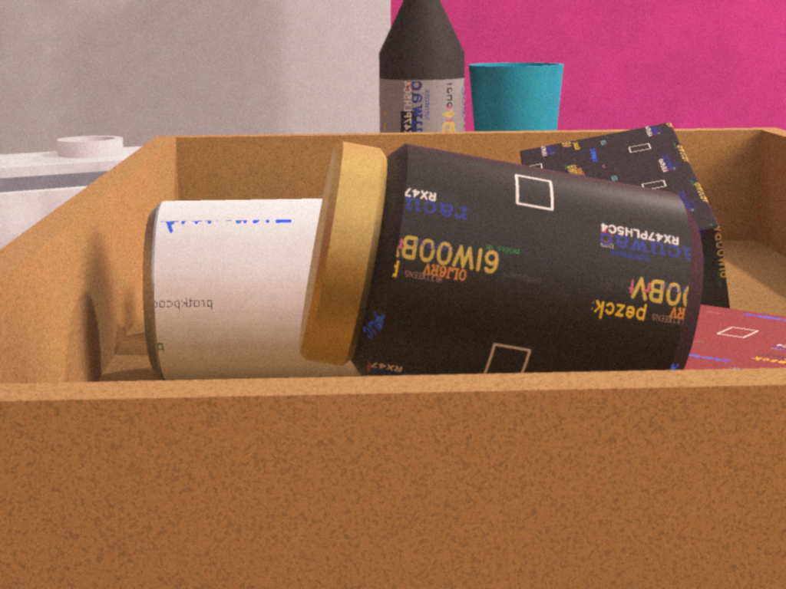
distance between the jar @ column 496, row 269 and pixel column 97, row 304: 0.251 m
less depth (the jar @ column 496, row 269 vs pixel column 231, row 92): the jar @ column 496, row 269
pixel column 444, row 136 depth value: 0.859 m
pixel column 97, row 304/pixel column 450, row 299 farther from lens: pixel column 97, row 304
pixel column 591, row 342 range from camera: 0.370 m
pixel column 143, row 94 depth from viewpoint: 4.110 m
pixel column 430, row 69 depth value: 0.919 m
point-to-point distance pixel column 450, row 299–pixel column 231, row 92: 3.751 m
